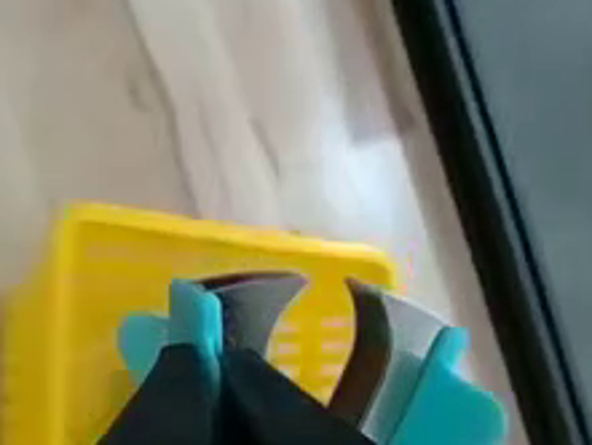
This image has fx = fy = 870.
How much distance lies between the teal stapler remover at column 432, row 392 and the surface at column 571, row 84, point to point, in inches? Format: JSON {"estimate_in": 62.9}
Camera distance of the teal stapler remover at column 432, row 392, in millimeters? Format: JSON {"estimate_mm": 142}
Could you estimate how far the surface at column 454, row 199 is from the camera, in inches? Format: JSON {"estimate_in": 15.1}
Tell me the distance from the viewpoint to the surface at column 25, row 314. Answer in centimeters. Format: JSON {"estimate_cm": 21.8}
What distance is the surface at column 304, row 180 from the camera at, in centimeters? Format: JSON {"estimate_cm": 32.9}
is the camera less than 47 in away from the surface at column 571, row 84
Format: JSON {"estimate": false}
